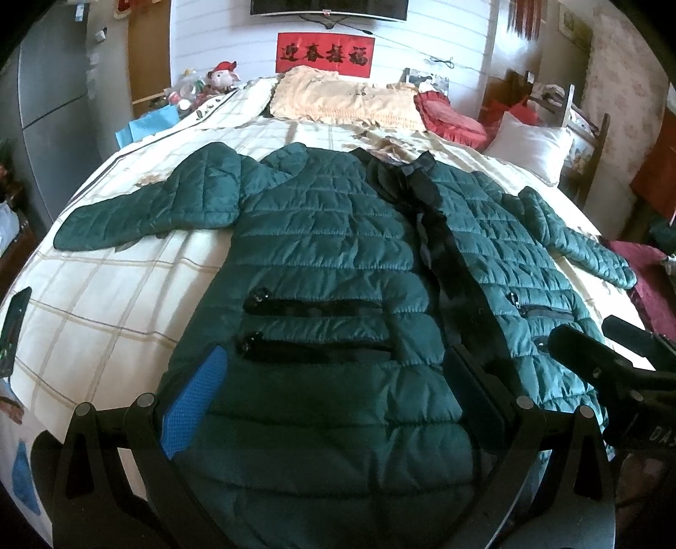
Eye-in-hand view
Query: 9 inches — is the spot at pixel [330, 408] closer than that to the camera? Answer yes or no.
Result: Yes.
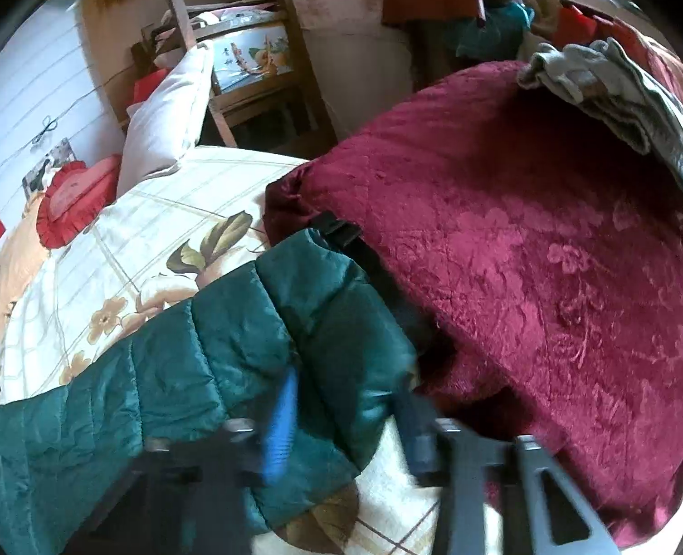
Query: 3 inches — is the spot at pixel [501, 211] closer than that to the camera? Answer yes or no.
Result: No.
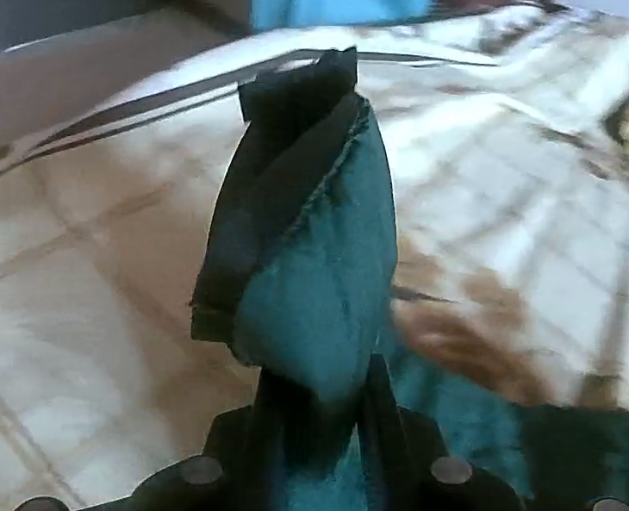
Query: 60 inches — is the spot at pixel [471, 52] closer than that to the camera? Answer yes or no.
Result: Yes.
